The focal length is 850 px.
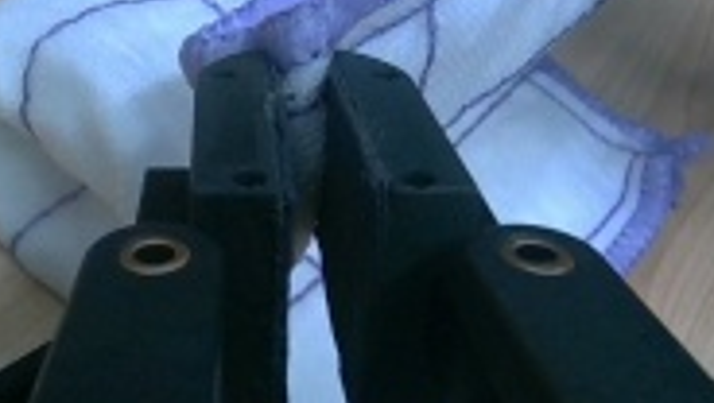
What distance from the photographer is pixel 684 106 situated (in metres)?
0.255

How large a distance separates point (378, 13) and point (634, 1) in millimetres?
192

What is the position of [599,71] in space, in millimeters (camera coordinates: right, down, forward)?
(68, -38, 251)

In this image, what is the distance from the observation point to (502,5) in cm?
15.7

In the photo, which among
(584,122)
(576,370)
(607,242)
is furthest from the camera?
(584,122)

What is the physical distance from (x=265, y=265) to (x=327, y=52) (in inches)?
1.23

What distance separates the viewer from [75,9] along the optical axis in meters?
0.148

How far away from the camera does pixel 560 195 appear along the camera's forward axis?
0.212 metres

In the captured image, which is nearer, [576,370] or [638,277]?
[576,370]

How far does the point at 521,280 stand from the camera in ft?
0.228

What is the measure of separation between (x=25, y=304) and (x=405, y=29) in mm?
88

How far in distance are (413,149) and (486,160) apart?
13.1 centimetres

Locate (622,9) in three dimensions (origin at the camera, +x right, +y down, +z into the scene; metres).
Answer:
(0.082, -0.061, 0.274)

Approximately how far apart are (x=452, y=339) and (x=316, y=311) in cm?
8.2

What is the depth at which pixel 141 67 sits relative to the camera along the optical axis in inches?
5.39

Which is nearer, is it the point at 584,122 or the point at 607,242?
the point at 607,242

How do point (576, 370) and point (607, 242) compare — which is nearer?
point (576, 370)

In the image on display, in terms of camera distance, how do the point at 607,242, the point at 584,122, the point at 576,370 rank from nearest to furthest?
the point at 576,370 → the point at 607,242 → the point at 584,122

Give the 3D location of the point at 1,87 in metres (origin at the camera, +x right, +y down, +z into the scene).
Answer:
(-0.065, -0.020, 0.145)

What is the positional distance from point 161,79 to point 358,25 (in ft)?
0.147

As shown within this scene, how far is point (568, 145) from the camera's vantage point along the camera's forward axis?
0.731 feet

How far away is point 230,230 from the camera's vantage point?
0.250 feet

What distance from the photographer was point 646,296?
20.7cm
